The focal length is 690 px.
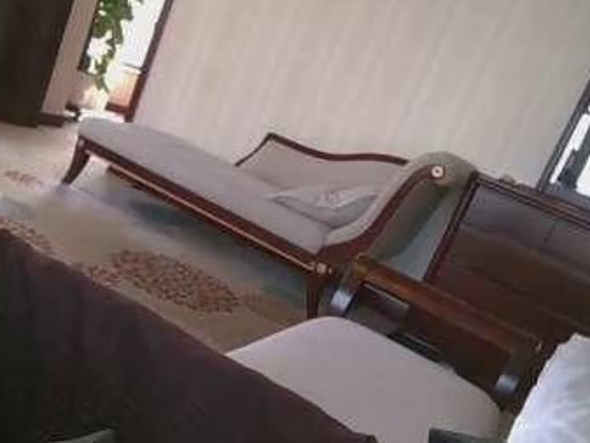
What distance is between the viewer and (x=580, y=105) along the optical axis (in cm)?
333.4

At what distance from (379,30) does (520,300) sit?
62.94 inches

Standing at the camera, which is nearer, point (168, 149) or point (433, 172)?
point (433, 172)

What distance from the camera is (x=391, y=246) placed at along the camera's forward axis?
3.301 metres

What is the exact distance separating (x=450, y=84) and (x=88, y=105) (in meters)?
3.082

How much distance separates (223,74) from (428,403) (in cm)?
304.7

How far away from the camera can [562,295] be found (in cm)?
296.5

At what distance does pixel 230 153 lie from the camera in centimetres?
406.3

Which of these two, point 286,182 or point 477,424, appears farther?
point 286,182

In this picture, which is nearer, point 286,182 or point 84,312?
point 84,312

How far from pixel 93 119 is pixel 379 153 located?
4.937ft

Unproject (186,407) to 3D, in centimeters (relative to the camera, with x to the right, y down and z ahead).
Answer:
(-9.7, 16.5, 59.8)

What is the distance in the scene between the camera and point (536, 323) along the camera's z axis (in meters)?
2.992

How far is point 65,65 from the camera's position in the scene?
15.824 feet

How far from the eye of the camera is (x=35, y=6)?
4.310 m

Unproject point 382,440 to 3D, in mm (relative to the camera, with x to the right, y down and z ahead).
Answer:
(140, 351, 1094)

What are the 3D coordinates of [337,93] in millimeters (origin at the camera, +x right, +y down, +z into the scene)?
(218, -681, 3827)

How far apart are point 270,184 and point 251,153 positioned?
502 millimetres

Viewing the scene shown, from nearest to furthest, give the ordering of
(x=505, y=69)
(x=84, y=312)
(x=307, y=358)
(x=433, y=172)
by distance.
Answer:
(x=84, y=312) < (x=307, y=358) < (x=433, y=172) < (x=505, y=69)

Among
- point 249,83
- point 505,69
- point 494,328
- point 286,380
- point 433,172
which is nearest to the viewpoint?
point 286,380

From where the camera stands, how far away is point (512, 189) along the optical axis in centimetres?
305.3

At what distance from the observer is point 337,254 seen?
10.050ft

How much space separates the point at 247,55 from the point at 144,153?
93.8 cm
